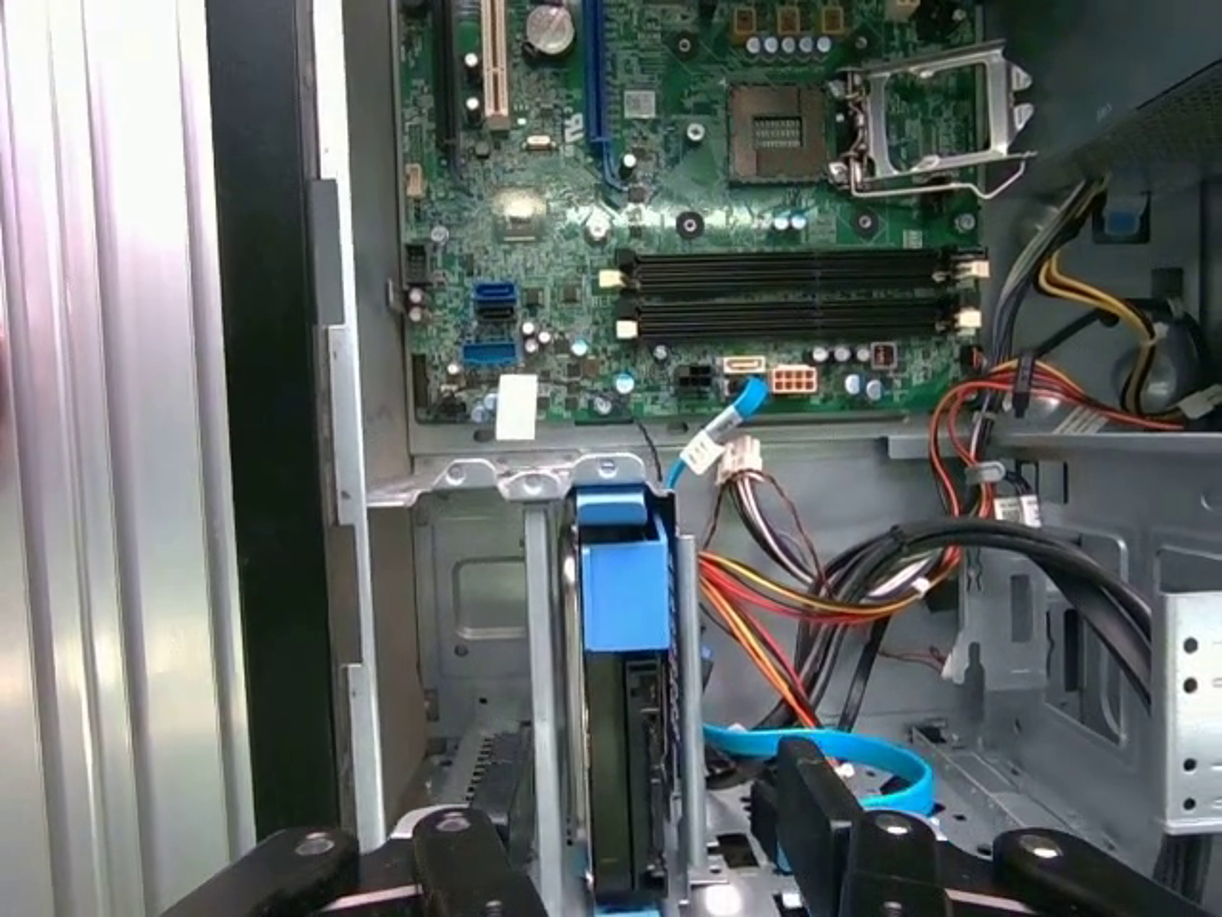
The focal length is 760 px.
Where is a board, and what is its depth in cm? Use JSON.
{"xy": [503, 211], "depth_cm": 31.3}
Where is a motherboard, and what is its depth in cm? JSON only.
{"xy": [638, 234], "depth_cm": 31.7}
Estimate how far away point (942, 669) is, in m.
0.34
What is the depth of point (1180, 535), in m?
0.22
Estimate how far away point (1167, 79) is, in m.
0.23
